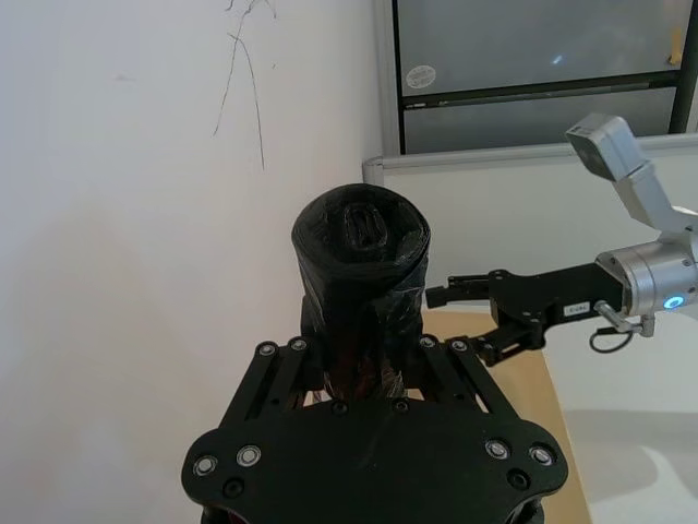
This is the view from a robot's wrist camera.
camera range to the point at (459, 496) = 9.5 centimeters
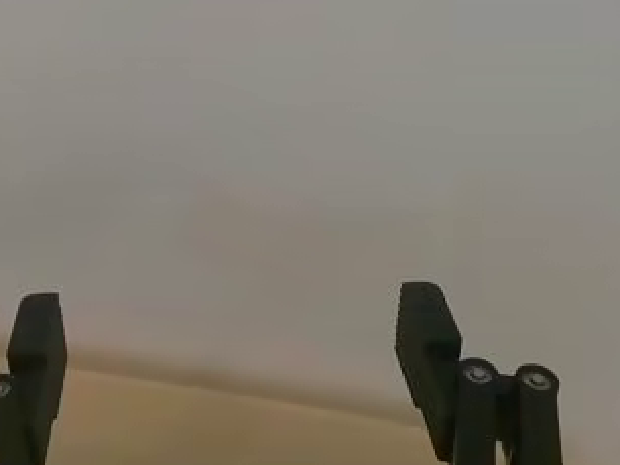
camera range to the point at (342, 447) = 27.9 centimeters
